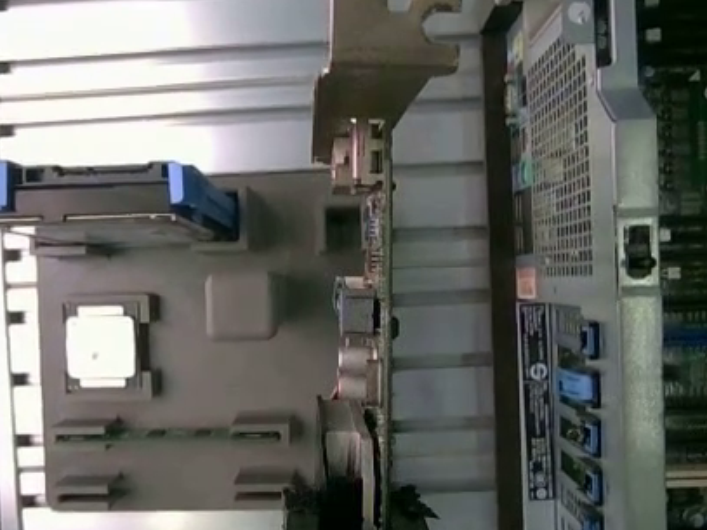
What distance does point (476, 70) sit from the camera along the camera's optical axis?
43.7cm

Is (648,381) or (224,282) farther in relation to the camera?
(224,282)

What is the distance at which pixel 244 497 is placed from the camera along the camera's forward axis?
406 millimetres

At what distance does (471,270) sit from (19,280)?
0.290m

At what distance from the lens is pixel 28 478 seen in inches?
16.87

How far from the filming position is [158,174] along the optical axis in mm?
278

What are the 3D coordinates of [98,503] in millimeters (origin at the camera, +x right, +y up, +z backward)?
(-155, -144, -399)

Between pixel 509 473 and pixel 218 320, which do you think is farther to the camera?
pixel 509 473

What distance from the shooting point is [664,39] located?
1.360 feet

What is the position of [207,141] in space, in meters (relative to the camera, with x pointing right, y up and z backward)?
(-0.093, 0.078, -0.436)

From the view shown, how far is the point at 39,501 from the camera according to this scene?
43.1 centimetres

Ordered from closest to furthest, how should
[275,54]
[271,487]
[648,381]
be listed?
[648,381] < [271,487] < [275,54]

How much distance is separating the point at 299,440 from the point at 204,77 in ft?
0.779

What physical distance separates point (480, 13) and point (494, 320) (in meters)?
0.186

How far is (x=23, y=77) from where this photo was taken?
0.438 metres

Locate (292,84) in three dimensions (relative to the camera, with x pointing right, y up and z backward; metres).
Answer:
(-0.039, 0.114, -0.437)

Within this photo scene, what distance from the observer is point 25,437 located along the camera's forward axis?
43.2cm

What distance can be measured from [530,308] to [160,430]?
0.238 m

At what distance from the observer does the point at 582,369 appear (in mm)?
300

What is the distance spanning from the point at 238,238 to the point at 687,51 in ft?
0.939

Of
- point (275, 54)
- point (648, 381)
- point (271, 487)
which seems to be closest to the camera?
point (648, 381)

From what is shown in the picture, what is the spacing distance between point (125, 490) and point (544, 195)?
307 millimetres

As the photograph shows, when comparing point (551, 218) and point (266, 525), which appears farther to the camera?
point (266, 525)
